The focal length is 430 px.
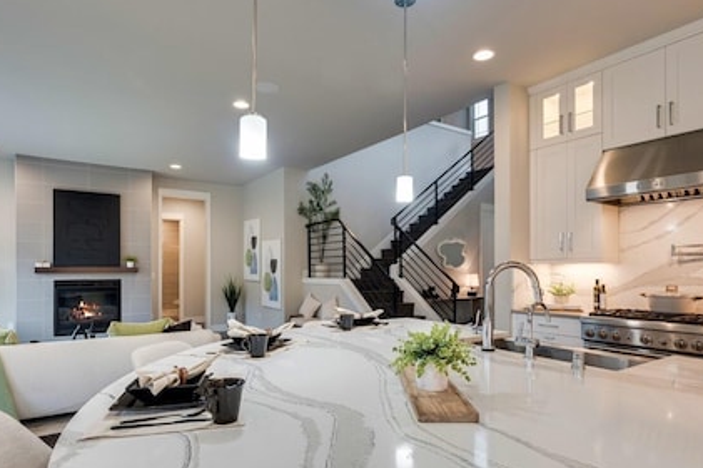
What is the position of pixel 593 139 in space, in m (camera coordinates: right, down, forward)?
(1.97, -0.75, 3.61)

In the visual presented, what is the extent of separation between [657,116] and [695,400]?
2.77 meters

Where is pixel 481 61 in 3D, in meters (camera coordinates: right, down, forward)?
(1.02, -1.34, 3.55)

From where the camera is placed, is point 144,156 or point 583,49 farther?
point 144,156

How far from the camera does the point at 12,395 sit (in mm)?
2240

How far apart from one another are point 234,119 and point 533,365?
4.22m

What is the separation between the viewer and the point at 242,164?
23.0 feet

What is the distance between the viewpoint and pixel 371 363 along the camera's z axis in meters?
1.67

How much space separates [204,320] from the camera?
888 centimetres

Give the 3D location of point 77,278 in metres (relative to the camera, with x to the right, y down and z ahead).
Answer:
(-4.35, 0.73, 6.84)

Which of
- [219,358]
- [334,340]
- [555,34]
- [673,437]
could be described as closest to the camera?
[673,437]

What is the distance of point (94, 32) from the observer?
3.19 m

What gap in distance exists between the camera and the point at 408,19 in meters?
2.99

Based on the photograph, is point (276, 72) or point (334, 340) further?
point (276, 72)

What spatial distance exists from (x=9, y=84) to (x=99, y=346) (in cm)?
297

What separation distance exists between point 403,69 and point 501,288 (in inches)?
82.8

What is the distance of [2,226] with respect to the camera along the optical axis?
21.9ft

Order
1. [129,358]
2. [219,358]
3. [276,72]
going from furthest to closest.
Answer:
[276,72]
[129,358]
[219,358]

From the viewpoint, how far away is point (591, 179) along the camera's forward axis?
11.4 ft

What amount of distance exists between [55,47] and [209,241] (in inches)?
203

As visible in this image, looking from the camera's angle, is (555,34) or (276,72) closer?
(555,34)

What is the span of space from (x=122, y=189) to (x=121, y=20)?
4.88 m

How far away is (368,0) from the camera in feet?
9.26
